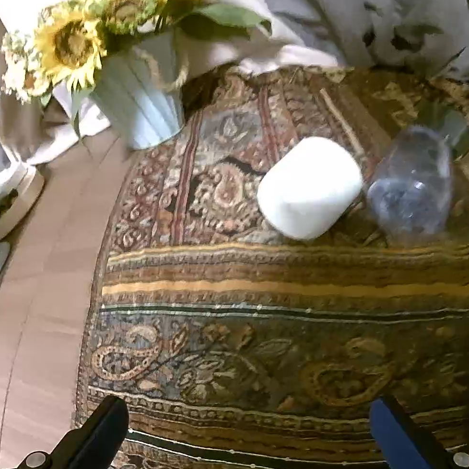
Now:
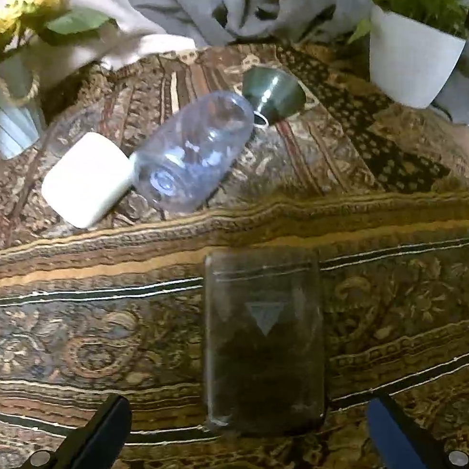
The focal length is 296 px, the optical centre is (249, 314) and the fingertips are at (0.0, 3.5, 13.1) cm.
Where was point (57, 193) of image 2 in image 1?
[274, 195]
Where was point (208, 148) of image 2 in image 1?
[440, 183]
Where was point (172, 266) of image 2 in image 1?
[412, 296]
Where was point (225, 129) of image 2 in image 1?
[445, 166]
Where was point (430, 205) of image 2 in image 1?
out of view
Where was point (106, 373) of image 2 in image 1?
[357, 402]
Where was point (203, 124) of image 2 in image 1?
[427, 157]
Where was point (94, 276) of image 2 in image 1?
[328, 295]
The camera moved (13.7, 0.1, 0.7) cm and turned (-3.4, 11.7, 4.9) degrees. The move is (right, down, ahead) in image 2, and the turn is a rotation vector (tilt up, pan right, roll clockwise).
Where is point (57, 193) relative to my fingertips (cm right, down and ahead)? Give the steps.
In image 1: (274, 195)
Lens distortion: too large to triangulate
Depth by eye ≈ 18.8 cm
Right of the camera ≈ -15.6 cm
Down from the camera ≈ -9.9 cm
From the fingertips = (right, down, depth) - fingertips = (-15.6, -9.9, 18.8) - (0.0, 3.5, 13.1) = (-15.6, -13.4, 5.7) cm
Is that point where the fingertips would close? no
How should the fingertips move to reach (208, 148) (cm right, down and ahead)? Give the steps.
In image 1: (440, 183)
Lens distortion: too large to triangulate
Depth by eye ≈ 19.7 cm
Right of the camera ≈ -3.0 cm
Down from the camera ≈ -12.5 cm
From the fingertips = (right, down, depth) - fingertips = (-3.0, -12.5, 19.7) - (0.0, 3.5, 13.1) = (-3.0, -16.0, 6.6) cm
Is that point where the fingertips would close? no
